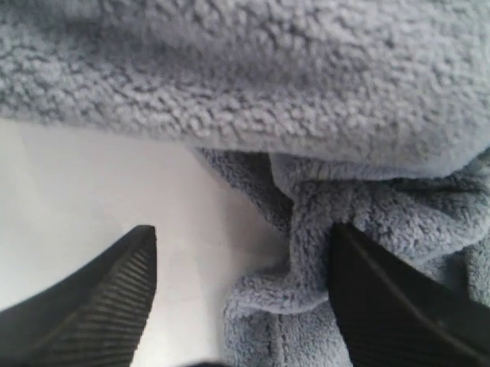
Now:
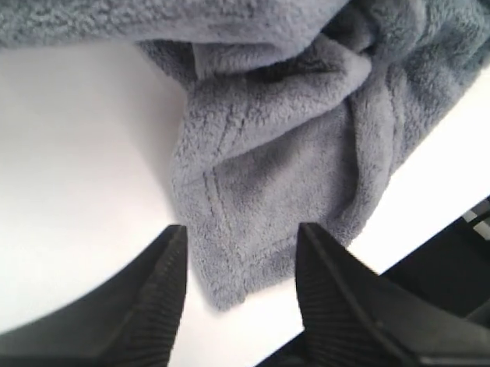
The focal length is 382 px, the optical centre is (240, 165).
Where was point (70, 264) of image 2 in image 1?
out of view
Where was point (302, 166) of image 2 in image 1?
hidden
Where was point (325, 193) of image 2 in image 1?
hidden
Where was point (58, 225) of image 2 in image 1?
hidden
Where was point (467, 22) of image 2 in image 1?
out of view
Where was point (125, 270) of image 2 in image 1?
on the gripper
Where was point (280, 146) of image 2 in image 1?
hidden
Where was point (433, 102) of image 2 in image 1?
out of view
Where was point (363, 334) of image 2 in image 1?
on the gripper
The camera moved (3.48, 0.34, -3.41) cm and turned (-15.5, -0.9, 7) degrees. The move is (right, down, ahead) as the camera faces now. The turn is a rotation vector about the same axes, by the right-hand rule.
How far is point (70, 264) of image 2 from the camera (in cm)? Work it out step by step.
Same point in image 1: out of view, so can't triangulate
Depth by eye ~ 19.8 cm
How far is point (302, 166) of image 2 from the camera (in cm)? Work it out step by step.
Same point in image 1: hidden, so can't triangulate
Depth by eye ~ 20.0 cm
